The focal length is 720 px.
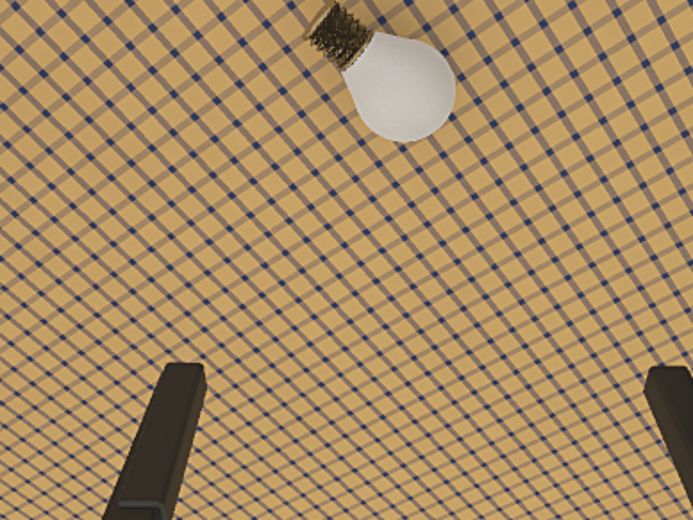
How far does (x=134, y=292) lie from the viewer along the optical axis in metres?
0.313

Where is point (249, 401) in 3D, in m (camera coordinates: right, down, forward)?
(-0.045, 0.065, 0.346)

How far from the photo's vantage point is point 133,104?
0.263 meters

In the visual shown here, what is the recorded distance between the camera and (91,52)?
9.94 inches

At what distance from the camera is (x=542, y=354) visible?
321 millimetres

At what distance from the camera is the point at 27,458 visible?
0.376 meters

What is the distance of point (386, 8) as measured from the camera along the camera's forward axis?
0.779 feet

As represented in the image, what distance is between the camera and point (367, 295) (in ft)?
1.008

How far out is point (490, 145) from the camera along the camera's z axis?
26.4 cm
